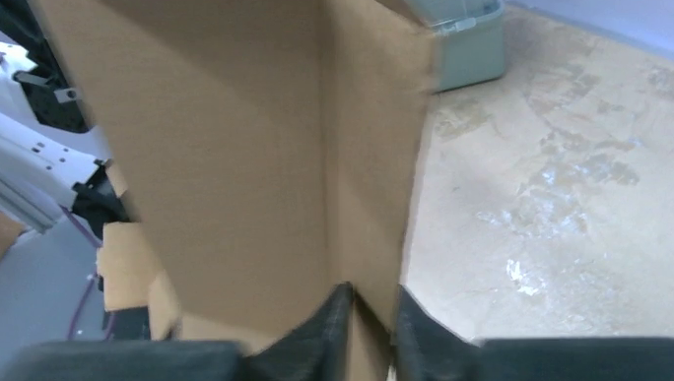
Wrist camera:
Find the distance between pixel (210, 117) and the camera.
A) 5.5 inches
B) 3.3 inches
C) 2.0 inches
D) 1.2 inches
A

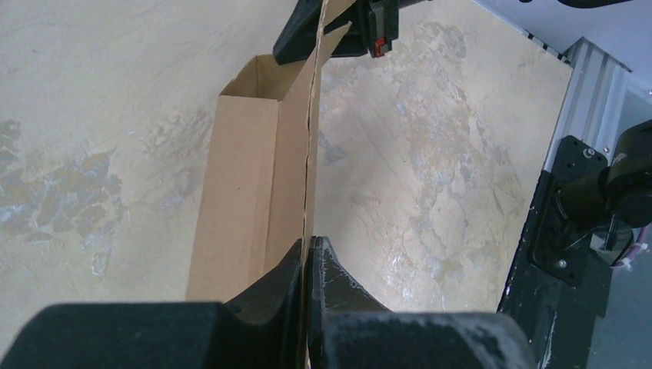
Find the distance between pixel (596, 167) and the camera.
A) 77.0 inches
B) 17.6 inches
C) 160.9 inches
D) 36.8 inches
B

